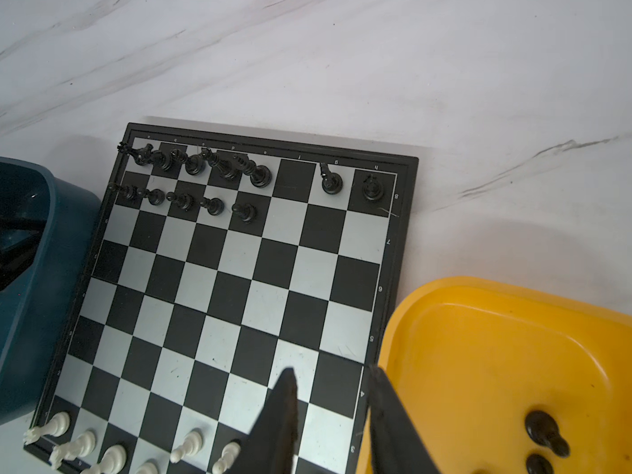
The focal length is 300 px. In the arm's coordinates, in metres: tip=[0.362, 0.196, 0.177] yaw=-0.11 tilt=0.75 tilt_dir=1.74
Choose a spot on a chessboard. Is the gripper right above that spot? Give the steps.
Chessboard: at (237, 284)
Where the gripper would land: (373, 331)
Gap right in the picture ~ -0.119 m
Gap up in the picture ~ 0.034 m
Picture right, in the arm's axes = (cos(yaw), sin(yaw)) = (cos(-0.11), sin(-0.11)) = (0.994, -0.110)
Picture up, in the arm's axes = (-sin(yaw), cos(yaw)) = (0.110, 0.994)
Move = gap right * picture right + gap up * picture up = -0.119 * (0.994, -0.110) + 0.034 * (0.110, 0.994) = (-0.115, 0.047) m
New position = tip + move = (0.362, 0.196) + (-0.115, 0.047) = (0.247, 0.243) m
Length of the move = sqrt((-0.115)**2 + 0.047**2) = 0.124 m
Lined up (within 0.02 m)? 0.124 >= 0.02, so no
